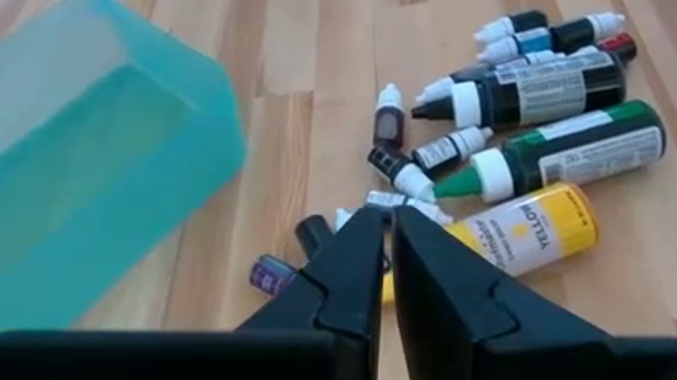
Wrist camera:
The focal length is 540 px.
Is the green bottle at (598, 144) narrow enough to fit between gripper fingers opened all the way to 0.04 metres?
Yes.
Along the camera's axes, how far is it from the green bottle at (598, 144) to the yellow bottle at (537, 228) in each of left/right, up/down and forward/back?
0.039 metres left, 0.039 metres down, 0.022 metres back.
